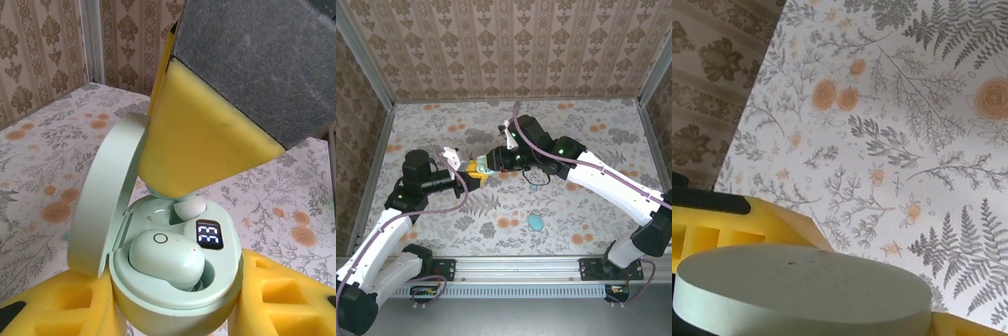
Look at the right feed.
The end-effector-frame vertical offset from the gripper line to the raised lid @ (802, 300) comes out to 0.017 metres up.
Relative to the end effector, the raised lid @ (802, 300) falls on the left.
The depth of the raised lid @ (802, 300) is 0.078 metres.
